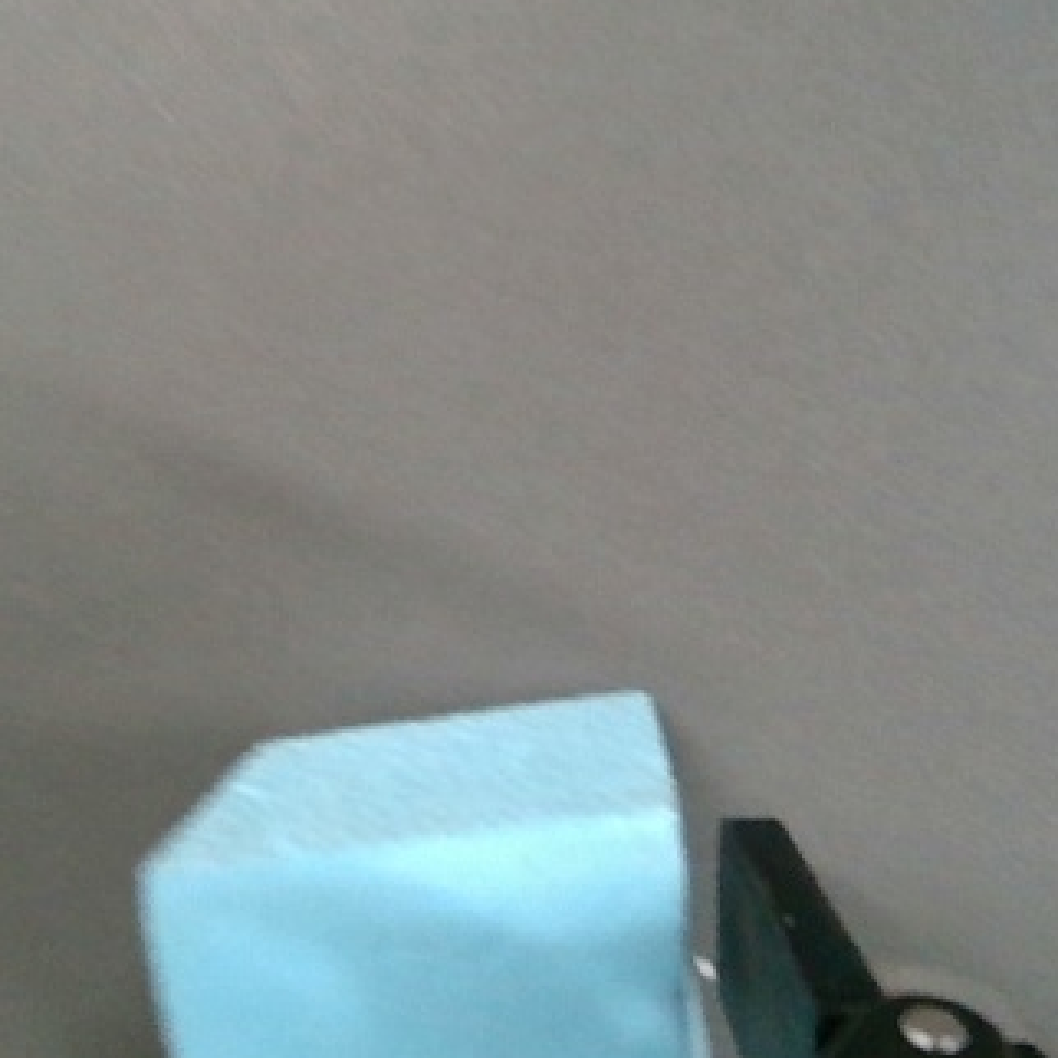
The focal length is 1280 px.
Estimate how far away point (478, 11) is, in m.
0.200
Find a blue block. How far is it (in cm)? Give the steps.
Pixel: (418, 921)
Opposite edges: (160, 1004), (685, 939)
Size in pixels = √((685 - 160)² + (1004 - 939)²) = 529 px
Physical size ≈ 6.4 cm
Depth = focal length · physical size / size in pixels = 1280 · 6.4 / 529 = 15.5 cm
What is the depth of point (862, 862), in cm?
19.1
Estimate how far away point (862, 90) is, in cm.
19.4
